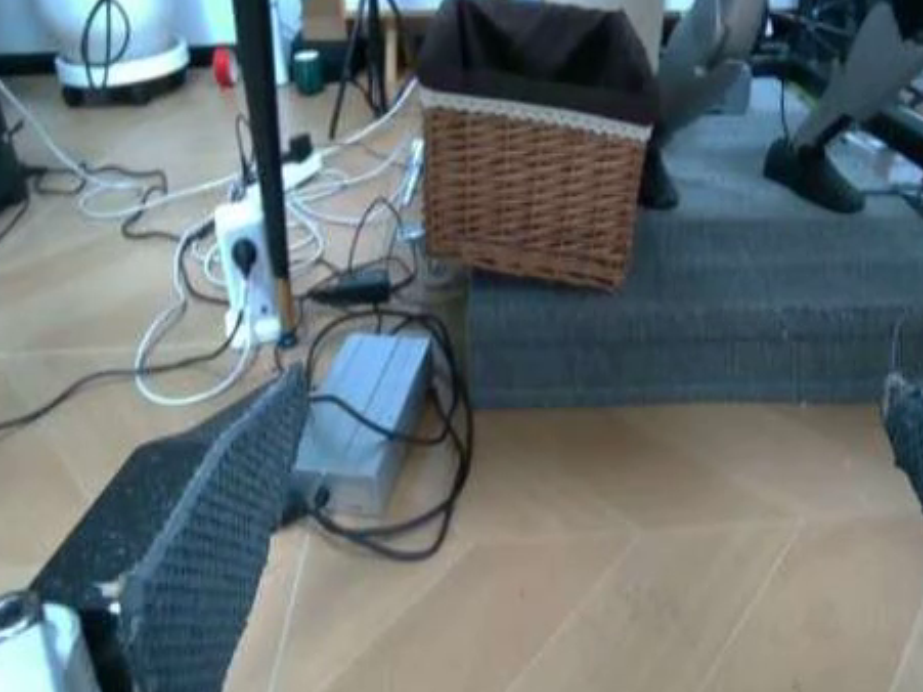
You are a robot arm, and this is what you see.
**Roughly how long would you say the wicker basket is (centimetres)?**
28.4

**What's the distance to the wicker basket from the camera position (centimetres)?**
88.4

